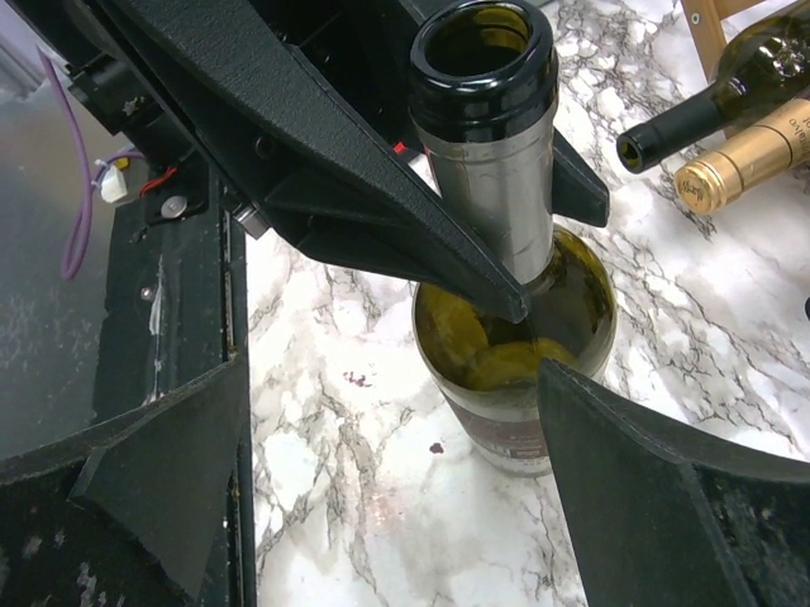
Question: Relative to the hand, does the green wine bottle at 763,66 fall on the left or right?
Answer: right

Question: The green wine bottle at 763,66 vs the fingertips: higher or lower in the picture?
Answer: higher

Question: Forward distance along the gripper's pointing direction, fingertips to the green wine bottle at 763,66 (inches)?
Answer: roughly 9.2 inches

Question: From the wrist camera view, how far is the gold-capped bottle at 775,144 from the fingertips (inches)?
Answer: roughly 8.6 inches

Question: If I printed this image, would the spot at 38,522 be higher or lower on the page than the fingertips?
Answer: lower

